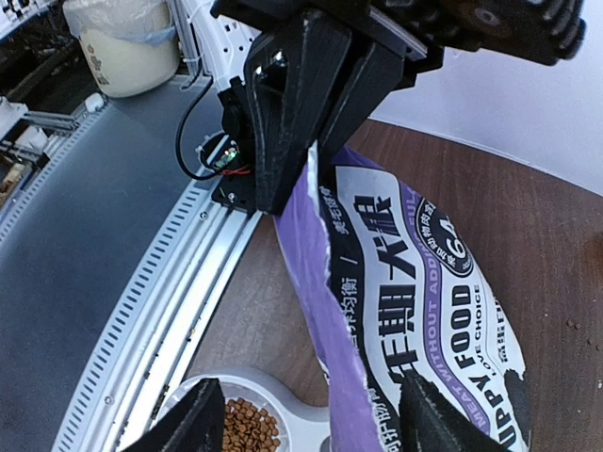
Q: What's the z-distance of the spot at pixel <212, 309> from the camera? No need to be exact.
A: 14 in
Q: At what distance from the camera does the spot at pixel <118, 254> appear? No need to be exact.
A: 16 in
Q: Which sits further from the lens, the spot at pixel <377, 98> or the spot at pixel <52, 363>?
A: The spot at pixel <52, 363>
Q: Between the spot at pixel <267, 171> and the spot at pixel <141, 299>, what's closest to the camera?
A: The spot at pixel <267, 171>
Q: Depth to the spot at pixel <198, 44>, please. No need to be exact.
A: 22 in
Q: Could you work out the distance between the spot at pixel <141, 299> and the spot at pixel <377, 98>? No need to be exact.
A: 15 in
